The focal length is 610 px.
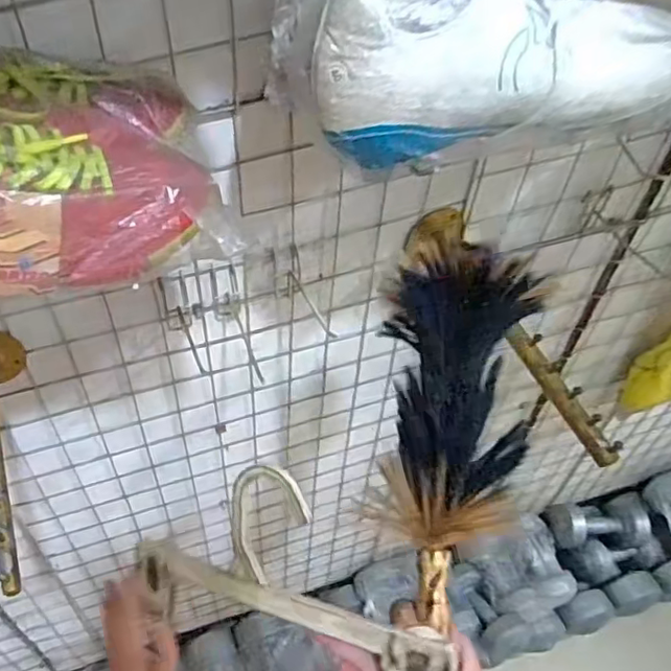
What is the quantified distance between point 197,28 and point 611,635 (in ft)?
5.59

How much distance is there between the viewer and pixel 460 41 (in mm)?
383

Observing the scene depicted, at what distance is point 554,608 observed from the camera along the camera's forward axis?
52.17 inches

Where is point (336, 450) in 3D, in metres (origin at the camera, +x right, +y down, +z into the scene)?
(-0.010, 0.184, 0.926)

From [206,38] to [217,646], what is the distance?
1128mm

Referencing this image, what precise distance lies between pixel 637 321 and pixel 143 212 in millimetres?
863

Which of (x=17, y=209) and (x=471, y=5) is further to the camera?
(x=471, y=5)

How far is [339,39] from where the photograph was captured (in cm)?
36.8

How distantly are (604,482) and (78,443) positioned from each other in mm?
1229

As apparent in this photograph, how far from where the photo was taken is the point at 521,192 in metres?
0.73

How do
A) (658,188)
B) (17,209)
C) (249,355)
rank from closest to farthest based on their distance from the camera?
(17,209) < (249,355) < (658,188)

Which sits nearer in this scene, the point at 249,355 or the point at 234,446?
the point at 249,355

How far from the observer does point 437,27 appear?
1.251 ft

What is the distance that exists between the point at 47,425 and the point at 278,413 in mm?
309

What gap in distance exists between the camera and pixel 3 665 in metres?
0.99

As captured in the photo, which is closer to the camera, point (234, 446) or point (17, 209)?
point (17, 209)

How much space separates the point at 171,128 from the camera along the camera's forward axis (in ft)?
1.35

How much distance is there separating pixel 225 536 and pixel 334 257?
0.55 metres

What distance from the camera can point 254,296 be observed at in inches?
26.28

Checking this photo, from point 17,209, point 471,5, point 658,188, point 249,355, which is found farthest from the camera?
point 658,188

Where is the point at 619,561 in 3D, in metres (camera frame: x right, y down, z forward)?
(0.586, 0.505, 1.396)

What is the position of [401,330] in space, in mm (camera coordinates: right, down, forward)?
(40, 2, 448)

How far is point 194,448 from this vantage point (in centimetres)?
80.3
